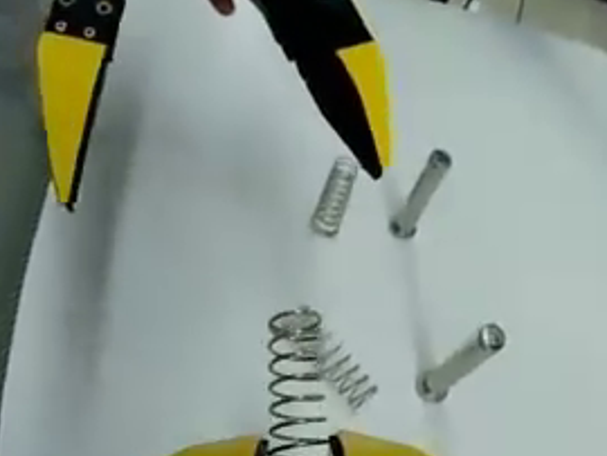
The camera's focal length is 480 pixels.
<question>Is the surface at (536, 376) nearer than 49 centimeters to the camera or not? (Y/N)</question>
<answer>Y</answer>
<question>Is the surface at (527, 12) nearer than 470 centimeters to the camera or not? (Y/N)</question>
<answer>Y</answer>
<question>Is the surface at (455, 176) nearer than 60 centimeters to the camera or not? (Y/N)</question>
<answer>Y</answer>
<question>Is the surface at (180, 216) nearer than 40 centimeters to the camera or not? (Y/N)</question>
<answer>Y</answer>
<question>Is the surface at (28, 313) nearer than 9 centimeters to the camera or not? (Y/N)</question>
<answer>N</answer>
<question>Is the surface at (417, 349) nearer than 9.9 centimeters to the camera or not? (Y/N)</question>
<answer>N</answer>
